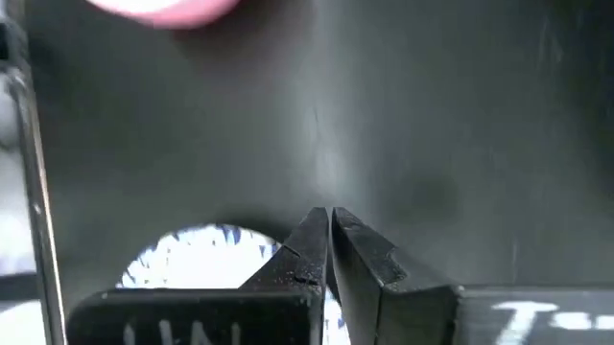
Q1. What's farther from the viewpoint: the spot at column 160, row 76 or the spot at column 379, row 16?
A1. The spot at column 160, row 76.

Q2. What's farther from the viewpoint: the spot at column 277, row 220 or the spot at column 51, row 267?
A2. The spot at column 51, row 267.

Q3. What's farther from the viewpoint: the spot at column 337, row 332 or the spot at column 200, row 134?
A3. The spot at column 200, row 134.

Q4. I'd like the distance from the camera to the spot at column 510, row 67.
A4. 21.2 cm.

